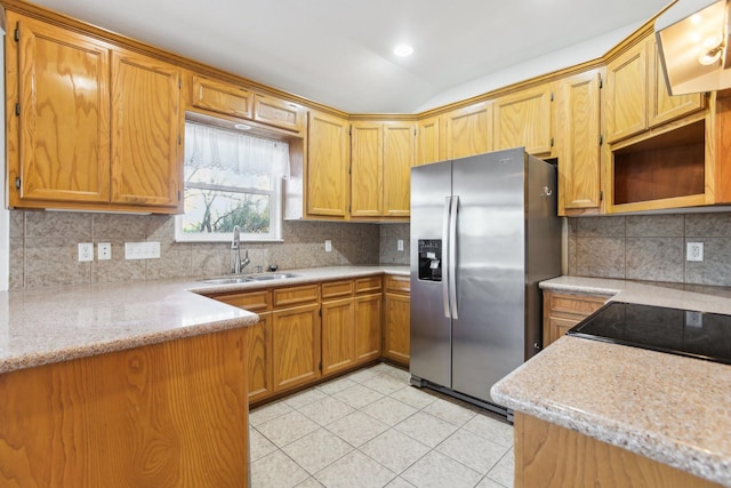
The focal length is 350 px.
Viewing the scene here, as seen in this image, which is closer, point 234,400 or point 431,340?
point 234,400

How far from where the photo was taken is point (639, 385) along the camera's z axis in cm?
71

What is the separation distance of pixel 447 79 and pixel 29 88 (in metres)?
2.85

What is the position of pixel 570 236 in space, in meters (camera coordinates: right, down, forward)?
(1.59, -0.06, 2.70)

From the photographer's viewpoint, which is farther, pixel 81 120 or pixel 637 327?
pixel 81 120

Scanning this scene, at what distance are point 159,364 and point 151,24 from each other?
2.05 metres

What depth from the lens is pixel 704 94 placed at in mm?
1569

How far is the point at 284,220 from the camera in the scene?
3201 mm

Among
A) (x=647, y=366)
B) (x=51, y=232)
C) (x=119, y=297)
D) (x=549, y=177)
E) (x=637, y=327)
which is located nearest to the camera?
(x=647, y=366)

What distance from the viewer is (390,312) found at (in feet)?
10.3

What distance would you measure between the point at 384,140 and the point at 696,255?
2436 mm

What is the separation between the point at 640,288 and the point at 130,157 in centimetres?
311

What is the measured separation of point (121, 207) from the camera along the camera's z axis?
206cm

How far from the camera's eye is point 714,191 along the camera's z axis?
1.49m

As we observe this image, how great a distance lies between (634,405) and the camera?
2.05 feet

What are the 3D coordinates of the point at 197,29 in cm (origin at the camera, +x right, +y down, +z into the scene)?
(-105, -134, 217)

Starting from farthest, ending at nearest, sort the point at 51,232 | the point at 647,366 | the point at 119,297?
the point at 51,232
the point at 119,297
the point at 647,366

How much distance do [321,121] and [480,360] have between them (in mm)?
2325

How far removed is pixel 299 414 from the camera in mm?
2332

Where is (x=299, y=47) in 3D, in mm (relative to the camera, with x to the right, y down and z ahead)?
(-463, -1384, 2457)

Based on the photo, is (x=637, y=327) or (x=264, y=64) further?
(x=264, y=64)

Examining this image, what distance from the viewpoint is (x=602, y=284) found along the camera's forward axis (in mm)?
2250

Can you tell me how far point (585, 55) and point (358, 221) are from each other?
218 centimetres
